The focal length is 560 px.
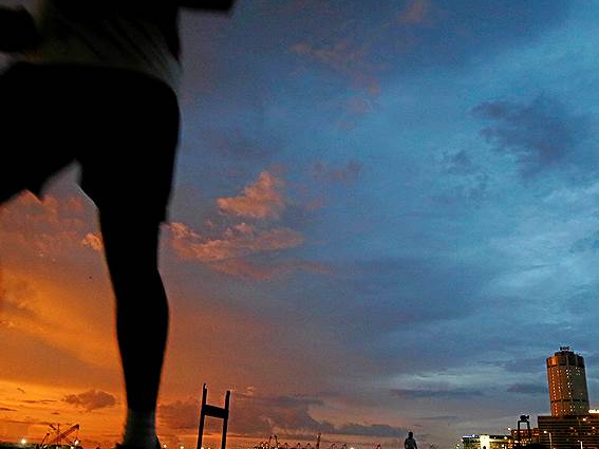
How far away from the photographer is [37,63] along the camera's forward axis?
1.49m

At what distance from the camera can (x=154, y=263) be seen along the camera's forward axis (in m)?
1.76

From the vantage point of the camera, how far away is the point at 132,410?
1.62m

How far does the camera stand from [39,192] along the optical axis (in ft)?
5.45

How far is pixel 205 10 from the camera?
1.83 meters

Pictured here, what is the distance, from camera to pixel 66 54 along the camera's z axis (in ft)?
4.98

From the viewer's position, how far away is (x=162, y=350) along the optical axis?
5.71 feet
